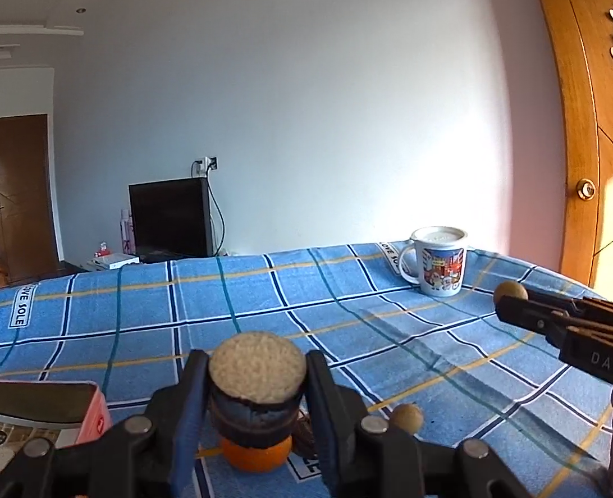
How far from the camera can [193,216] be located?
170.8 centimetres

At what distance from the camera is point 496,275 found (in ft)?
1.672

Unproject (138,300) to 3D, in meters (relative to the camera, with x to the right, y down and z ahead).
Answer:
(-0.230, 0.070, 0.428)

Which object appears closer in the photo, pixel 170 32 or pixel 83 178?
pixel 170 32

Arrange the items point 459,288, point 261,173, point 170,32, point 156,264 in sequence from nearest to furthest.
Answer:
point 156,264 < point 459,288 < point 261,173 < point 170,32

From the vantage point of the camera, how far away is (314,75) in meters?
1.380

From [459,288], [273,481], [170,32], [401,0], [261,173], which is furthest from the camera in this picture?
[170,32]

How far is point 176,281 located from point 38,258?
4.234 m

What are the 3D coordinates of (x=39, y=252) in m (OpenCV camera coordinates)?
(-3.306, -0.009, 3.338)

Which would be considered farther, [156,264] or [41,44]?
[41,44]

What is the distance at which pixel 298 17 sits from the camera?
1.337 metres

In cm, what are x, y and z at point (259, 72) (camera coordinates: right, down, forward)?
(-20.3, -87.3, 152.7)

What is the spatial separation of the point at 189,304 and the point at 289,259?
0.597 ft

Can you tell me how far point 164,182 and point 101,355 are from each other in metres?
1.658

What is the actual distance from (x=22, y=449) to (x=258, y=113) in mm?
1700

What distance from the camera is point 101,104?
96.99 inches

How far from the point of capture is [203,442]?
0.214 metres

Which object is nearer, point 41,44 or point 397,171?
point 397,171

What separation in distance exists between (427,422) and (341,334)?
17.6 centimetres

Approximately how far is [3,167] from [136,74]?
2.433 meters

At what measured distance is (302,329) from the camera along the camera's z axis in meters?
0.414

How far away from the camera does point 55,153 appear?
334.5 centimetres

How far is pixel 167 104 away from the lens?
1946 mm
